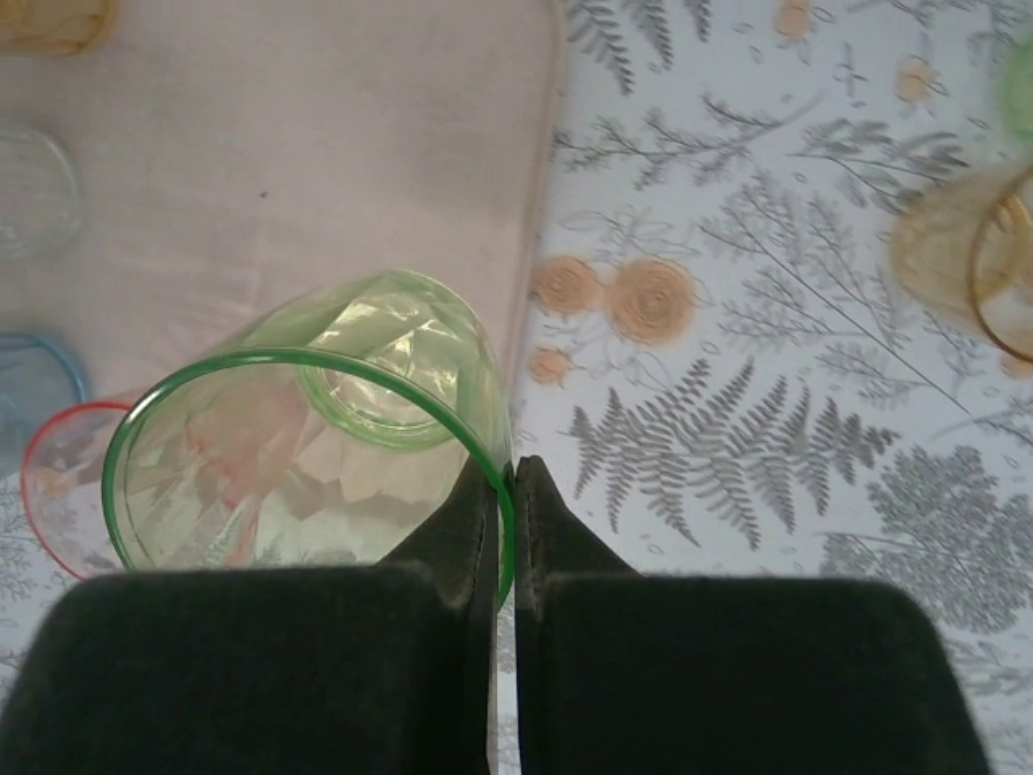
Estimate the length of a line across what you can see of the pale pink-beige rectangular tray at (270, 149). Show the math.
True span ≈ 21.8 cm
Opposite edges: (84, 196), (538, 196)
Apparent span = 538 − 84 = 454 px
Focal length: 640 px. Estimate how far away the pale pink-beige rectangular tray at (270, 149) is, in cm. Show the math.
Distance from the camera = focal length × true span ÷ apparent span = 640 × 21.8 ÷ 454 = 30.7 cm
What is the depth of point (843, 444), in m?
0.309
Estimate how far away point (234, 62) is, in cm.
28.0
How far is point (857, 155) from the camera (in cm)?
27.3
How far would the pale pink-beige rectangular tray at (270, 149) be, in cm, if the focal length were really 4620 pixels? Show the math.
Distance from the camera = focal length × true span ÷ apparent span = 4620 × 21.8 ÷ 454 = 221.8 cm
